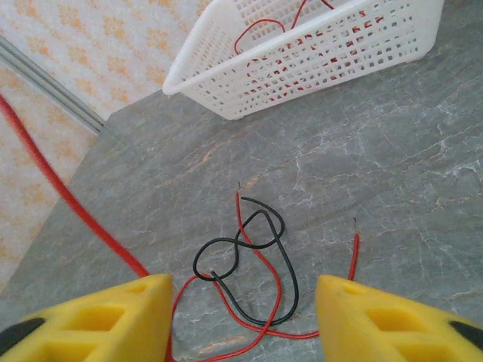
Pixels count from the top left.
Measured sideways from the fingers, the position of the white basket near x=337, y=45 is 0.094 meters to the right.
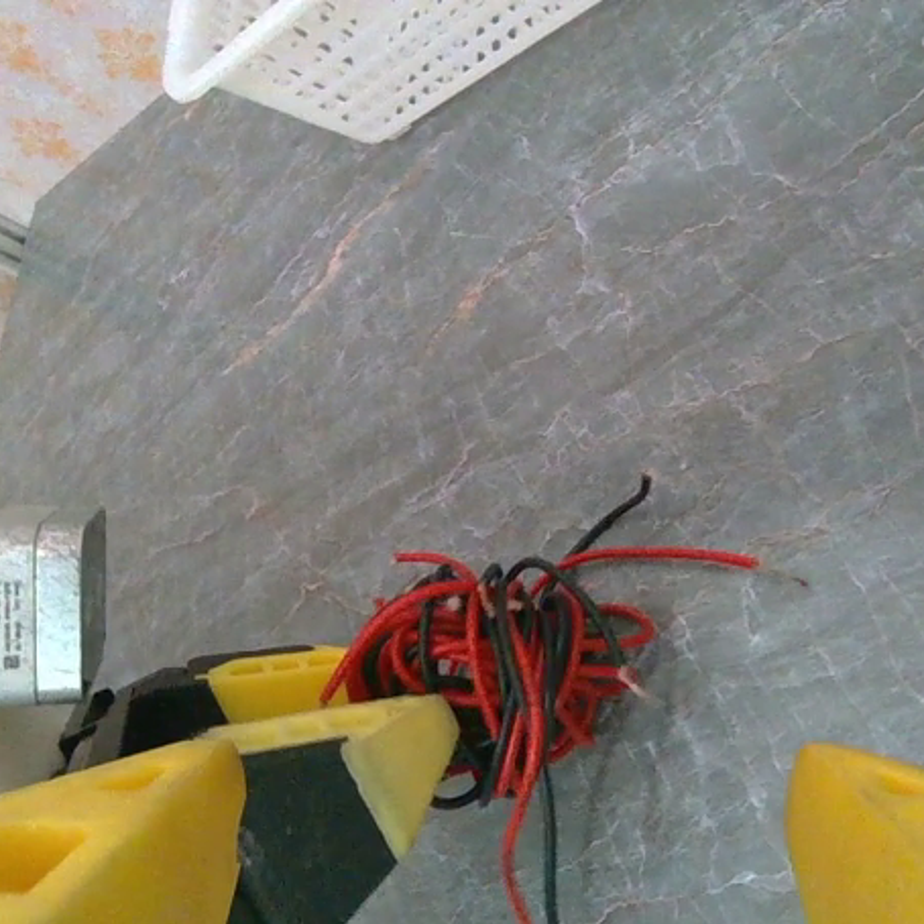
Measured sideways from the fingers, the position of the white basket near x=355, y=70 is 0.074 meters to the left.
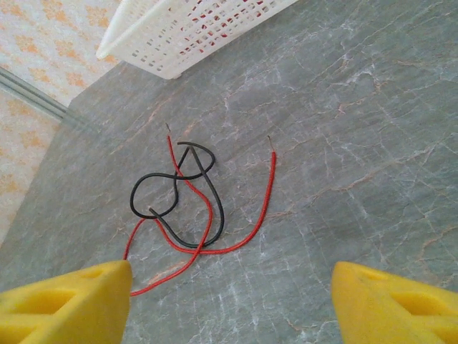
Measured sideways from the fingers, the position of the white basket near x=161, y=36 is 0.090 meters to the left.
